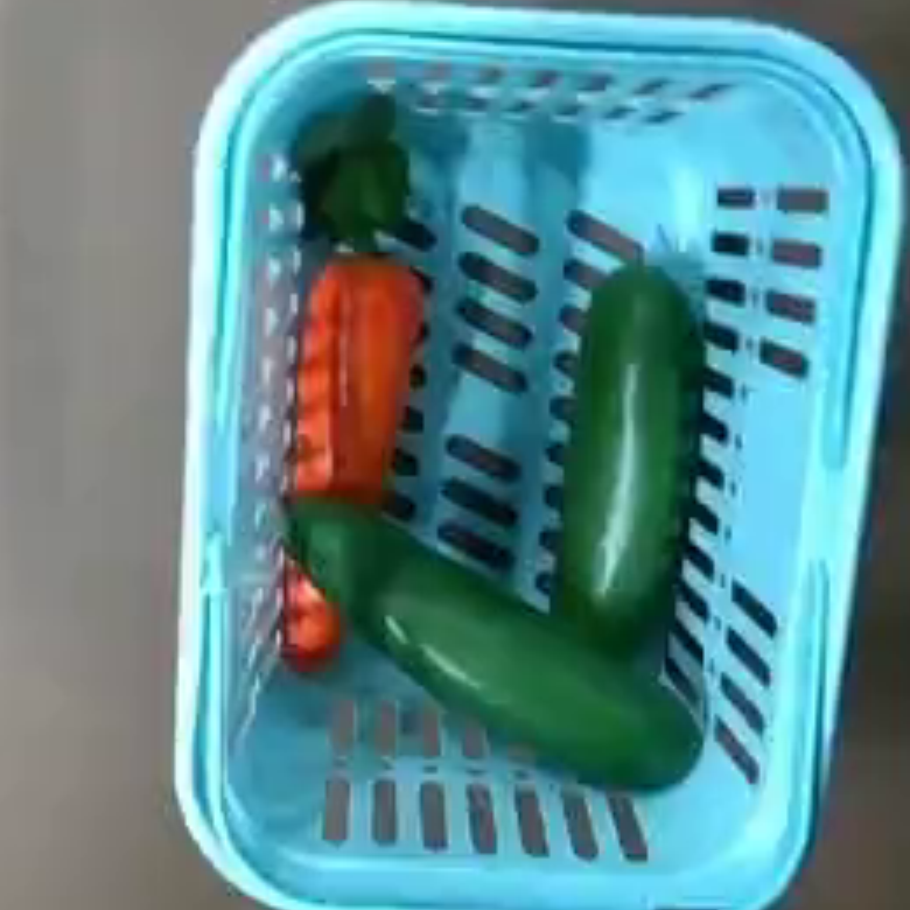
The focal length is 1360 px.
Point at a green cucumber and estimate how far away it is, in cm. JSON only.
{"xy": [498, 659], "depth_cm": 47.9}
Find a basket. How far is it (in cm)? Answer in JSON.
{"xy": [715, 148], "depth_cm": 49.8}
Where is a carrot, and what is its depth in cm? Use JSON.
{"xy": [365, 306], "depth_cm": 49.7}
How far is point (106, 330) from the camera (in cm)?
54.0
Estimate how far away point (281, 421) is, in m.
0.494
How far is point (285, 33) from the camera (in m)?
0.379
